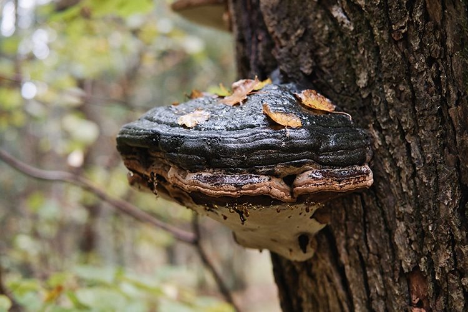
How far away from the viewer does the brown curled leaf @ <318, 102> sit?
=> Approx. 537 mm.
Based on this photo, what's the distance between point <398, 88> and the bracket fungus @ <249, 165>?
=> Approx. 182 mm.
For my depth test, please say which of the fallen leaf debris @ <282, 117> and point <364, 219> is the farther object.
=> Point <364, 219>.
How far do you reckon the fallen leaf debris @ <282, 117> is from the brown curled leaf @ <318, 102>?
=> Approx. 72 mm.
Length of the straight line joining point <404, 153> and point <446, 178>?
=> Approx. 46 mm.
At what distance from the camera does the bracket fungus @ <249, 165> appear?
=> Approx. 459 mm.
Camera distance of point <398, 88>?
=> Approx. 535 mm.
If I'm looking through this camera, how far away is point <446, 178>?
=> Approx. 519 mm.
